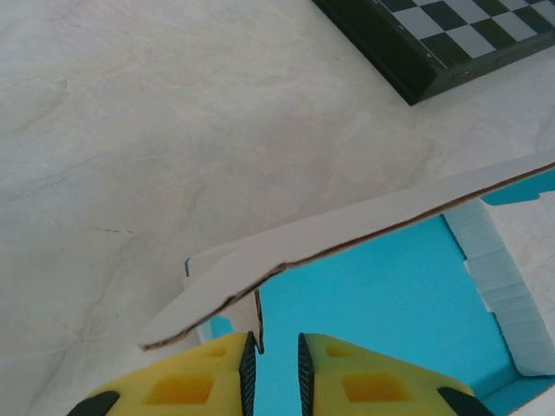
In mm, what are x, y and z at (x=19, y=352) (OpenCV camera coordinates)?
(-139, 78, 191)

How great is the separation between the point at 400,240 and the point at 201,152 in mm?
164

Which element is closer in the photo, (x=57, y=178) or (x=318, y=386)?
(x=318, y=386)

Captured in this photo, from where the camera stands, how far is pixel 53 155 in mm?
251

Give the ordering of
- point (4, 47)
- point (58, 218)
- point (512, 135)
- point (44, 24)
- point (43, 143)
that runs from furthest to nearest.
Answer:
point (512, 135)
point (44, 24)
point (4, 47)
point (43, 143)
point (58, 218)

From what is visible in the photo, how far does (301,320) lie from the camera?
23.0 centimetres

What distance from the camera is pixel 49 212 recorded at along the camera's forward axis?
232 millimetres

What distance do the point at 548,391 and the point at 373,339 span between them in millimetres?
126

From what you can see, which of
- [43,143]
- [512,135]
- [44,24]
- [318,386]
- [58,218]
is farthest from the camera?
[512,135]

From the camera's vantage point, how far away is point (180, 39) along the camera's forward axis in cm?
33.5

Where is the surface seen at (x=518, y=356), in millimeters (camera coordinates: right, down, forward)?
(165, 102, 247)

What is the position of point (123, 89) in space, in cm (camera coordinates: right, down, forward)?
(-12.4, -9.5, 29.3)

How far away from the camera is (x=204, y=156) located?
0.911ft

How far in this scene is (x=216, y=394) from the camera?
61 mm

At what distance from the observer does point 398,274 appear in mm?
260

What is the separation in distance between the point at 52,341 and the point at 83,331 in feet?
0.05

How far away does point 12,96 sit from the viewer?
26.8cm

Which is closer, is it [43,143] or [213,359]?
[213,359]

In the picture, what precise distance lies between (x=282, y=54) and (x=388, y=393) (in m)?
0.34

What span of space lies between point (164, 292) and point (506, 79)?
42.9cm

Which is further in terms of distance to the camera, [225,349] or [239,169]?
[239,169]

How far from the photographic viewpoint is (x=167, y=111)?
0.29 m

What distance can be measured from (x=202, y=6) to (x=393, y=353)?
1.170ft
